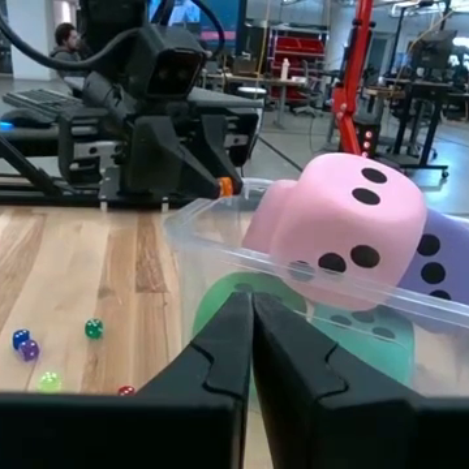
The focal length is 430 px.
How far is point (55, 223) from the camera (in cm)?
67.1
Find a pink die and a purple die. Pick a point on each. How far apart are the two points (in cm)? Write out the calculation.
Pink die: pixel (349, 220), depth ≈ 24.8 cm
Purple die: pixel (29, 349), depth ≈ 38.6 cm
Difference in the image plane ≈ 27.2 cm
Depth difference = 38.6 − 24.8 = 13.8 cm
Total distance = √(difference in the image plane² + depth difference²) = √(27.2² + 13.8²) = 30.5 cm
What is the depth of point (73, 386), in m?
0.36
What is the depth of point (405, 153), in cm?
457.8
